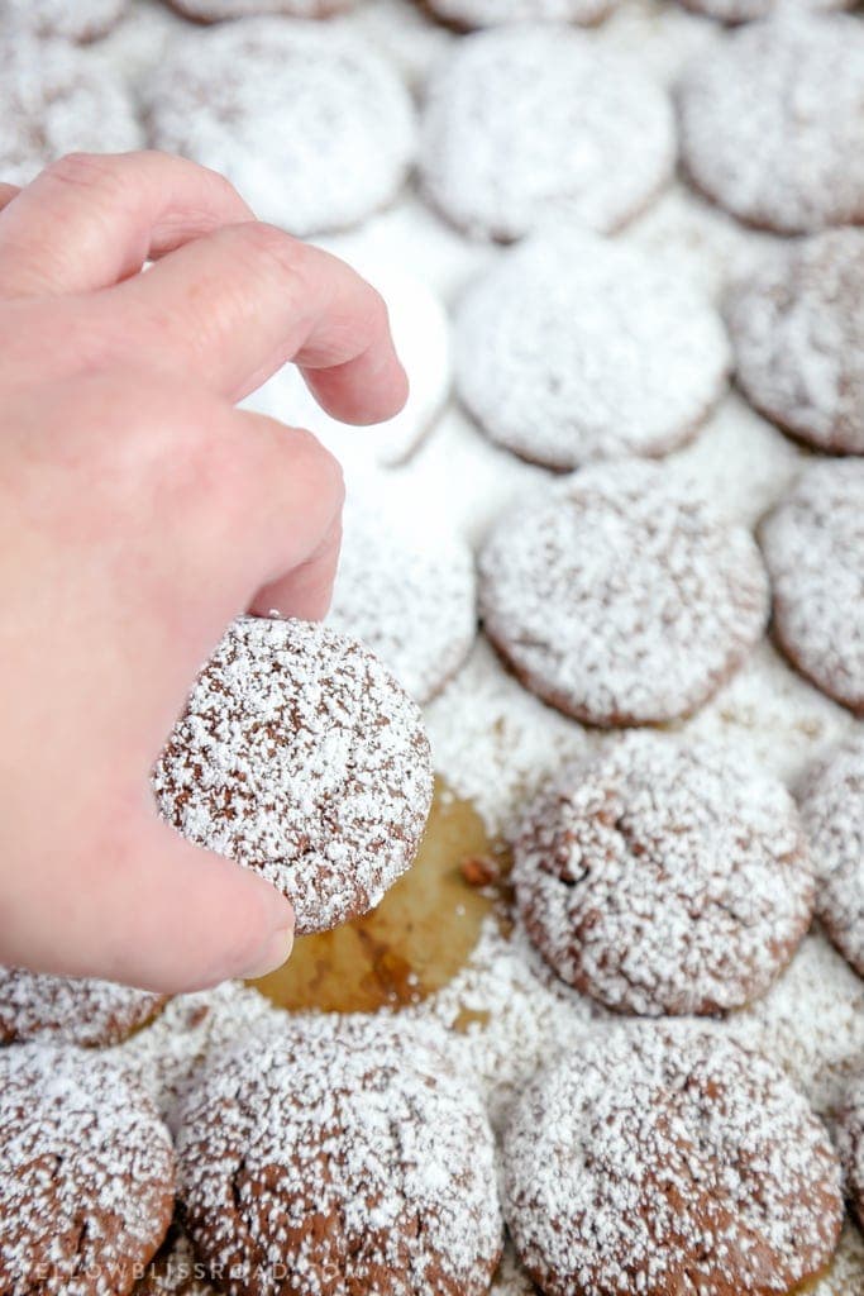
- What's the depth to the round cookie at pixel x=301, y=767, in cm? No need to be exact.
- approx. 26cm
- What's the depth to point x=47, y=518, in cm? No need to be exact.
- approx. 20cm
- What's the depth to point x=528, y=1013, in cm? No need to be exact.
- approx. 33cm
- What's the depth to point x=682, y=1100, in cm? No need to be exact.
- approx. 31cm
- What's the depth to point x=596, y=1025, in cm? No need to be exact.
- approx. 33cm
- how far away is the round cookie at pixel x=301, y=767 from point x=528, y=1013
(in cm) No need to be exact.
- approx. 10cm
